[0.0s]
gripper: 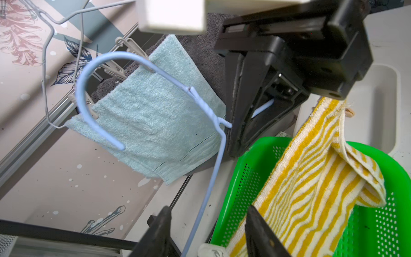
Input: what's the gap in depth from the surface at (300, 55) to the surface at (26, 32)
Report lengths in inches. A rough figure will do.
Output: 12
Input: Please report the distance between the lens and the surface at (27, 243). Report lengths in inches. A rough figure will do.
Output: 18
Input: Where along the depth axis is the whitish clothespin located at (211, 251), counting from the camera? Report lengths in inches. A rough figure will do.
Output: 7
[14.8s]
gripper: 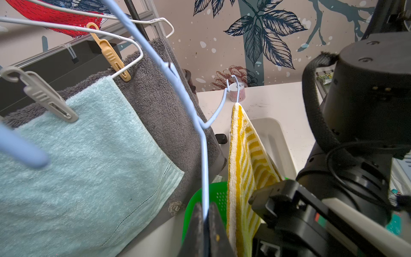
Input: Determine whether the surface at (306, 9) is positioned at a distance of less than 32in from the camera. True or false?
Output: true
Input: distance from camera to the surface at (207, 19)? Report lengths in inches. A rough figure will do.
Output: 26
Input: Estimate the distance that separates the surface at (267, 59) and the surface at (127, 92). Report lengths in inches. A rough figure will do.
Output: 27
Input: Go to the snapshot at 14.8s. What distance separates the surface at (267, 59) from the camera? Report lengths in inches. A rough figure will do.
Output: 28
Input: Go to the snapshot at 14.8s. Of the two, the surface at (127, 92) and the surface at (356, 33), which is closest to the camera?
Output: surface at (127, 92)
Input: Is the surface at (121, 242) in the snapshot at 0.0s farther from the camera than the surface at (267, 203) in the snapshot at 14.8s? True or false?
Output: true
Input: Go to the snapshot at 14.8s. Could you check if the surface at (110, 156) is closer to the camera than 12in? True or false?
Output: true
